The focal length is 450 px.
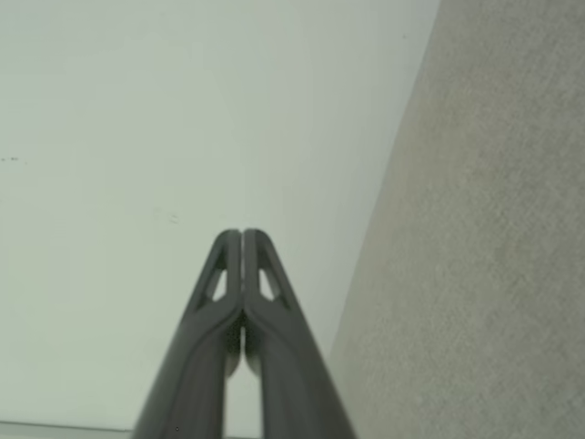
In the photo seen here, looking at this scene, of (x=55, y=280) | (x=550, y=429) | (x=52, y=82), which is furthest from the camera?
(x=55, y=280)

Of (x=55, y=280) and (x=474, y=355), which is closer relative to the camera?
(x=474, y=355)

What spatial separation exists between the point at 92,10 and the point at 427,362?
1.737 feet

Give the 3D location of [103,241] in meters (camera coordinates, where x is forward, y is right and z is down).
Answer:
(0.651, -0.289, 0.033)

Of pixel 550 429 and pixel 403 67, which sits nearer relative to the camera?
pixel 550 429

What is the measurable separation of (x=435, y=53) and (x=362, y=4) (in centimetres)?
22.9

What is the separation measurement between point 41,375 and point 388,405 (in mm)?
706

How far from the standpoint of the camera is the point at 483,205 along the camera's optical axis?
26.1 cm

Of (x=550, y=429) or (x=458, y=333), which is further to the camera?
(x=458, y=333)

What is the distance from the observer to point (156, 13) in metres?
0.523

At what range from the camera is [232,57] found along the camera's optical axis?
0.560m

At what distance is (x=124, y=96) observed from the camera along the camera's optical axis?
57.9 cm

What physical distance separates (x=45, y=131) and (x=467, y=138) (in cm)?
53.6

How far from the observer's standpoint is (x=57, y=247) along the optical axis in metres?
0.646

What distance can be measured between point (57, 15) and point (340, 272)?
0.579 m

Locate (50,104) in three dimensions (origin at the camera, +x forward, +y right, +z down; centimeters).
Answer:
(56.7, -32.9, -15.8)

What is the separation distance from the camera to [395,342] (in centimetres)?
37.0

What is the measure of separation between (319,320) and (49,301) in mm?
480

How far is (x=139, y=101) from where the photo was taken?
1.920ft

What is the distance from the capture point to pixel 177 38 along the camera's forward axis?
54.1 centimetres

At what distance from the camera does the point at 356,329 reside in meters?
0.480

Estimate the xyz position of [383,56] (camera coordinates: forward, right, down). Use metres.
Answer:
(0.572, 0.113, -0.205)

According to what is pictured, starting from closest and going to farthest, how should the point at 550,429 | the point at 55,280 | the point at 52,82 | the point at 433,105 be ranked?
1. the point at 550,429
2. the point at 433,105
3. the point at 52,82
4. the point at 55,280
